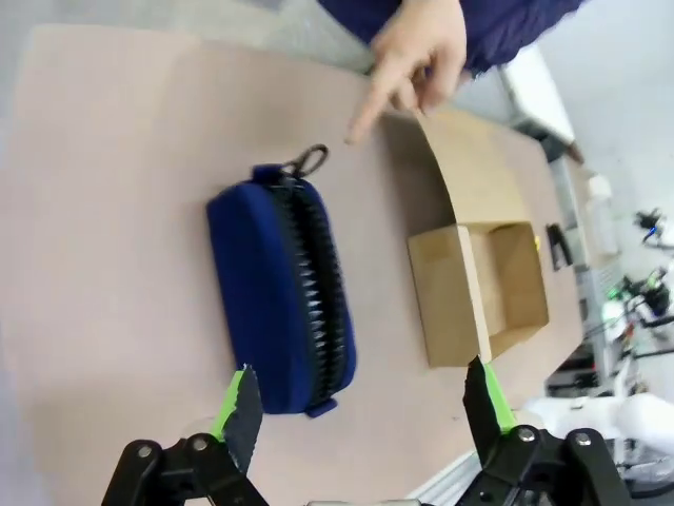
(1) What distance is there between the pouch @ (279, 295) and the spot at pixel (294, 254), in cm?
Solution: 3.2
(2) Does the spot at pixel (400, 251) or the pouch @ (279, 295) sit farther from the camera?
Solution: spot at pixel (400, 251)
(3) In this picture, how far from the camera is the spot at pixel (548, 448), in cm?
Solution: 8.7
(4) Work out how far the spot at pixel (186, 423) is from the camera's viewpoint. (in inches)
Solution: 11.8
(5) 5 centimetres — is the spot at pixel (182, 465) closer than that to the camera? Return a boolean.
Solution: False
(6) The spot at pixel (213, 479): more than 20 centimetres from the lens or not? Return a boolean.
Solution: False
